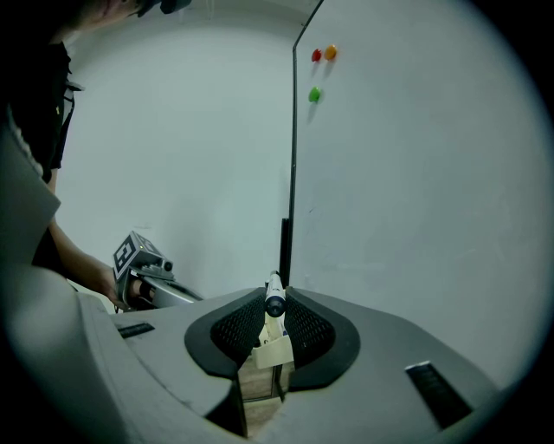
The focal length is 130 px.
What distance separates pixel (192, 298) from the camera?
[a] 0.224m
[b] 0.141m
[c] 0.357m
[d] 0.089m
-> b
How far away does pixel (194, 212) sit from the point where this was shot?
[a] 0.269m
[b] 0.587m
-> b
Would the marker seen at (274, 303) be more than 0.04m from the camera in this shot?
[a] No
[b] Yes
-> b
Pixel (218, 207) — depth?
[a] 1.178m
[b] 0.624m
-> b
